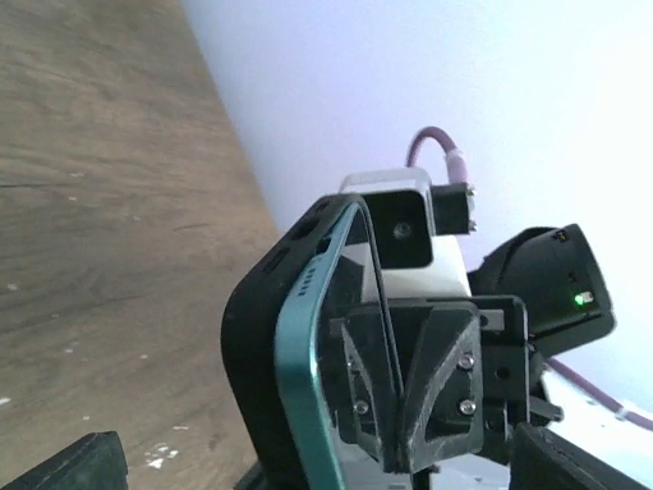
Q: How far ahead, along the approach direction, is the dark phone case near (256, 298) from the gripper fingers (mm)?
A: 19
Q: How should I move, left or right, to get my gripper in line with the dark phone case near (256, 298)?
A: left
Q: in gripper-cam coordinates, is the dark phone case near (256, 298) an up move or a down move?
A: up
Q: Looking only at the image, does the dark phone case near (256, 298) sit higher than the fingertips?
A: yes
